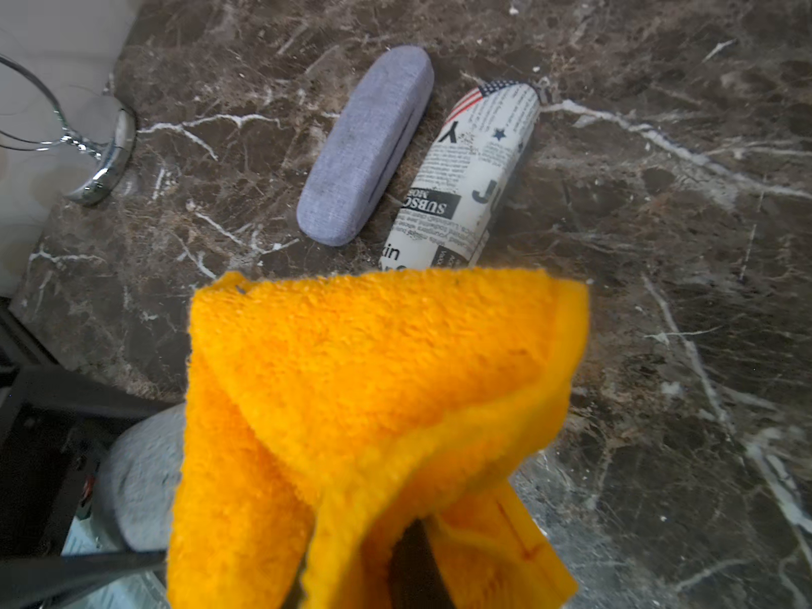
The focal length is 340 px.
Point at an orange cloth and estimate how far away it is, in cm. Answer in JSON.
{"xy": [377, 390], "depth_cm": 7.5}
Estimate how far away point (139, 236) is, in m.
0.410
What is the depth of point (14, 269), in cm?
53.9
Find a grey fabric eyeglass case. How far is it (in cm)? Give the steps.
Location: (367, 142)
Edge pixels: (334, 126), (399, 161)
Span in pixels = sqrt((399 - 334)^2 + (161 - 126)^2) = 74 px
Physical span ≈ 6.0 cm
Distance = focal length * physical span / span in pixels = 340 * 6.0 / 74 = 27.6 cm
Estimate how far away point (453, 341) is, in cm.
7.4
